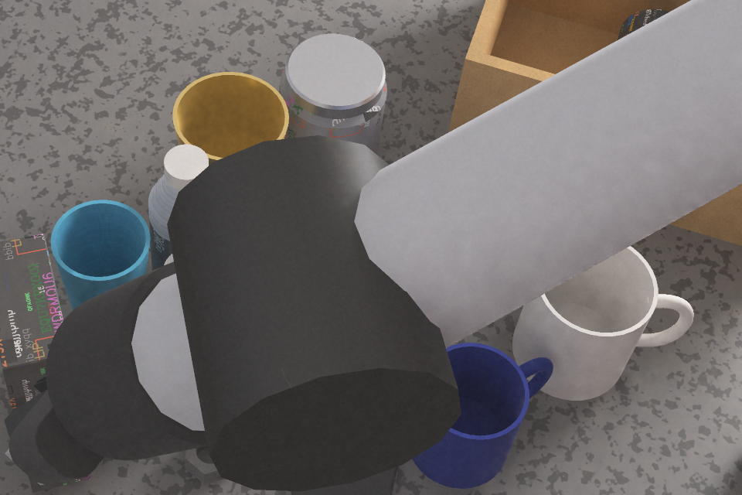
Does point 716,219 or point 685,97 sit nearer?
point 685,97

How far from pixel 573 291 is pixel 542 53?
25.9 cm

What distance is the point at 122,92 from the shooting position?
1141 mm

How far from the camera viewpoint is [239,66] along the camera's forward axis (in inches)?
46.05

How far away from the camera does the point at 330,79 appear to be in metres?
1.042

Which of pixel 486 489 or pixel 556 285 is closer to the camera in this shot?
pixel 556 285

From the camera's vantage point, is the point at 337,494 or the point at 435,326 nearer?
the point at 435,326

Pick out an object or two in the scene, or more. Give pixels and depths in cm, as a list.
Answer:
- jar (335, 90): 103.7 cm
- cup (99, 248): 98.9 cm

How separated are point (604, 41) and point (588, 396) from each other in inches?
14.31

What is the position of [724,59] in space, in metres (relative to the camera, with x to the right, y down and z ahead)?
(0.110, -0.058, 0.427)

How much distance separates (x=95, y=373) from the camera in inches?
19.77

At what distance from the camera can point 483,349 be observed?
94.8cm

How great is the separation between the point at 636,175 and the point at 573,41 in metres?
0.819

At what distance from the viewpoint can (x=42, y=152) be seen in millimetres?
1098

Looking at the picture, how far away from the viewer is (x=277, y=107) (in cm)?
104.0

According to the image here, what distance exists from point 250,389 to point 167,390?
0.084 meters

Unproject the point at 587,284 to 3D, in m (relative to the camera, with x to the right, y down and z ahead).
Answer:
(0.163, 0.028, 1.040)

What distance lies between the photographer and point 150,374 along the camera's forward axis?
477 mm
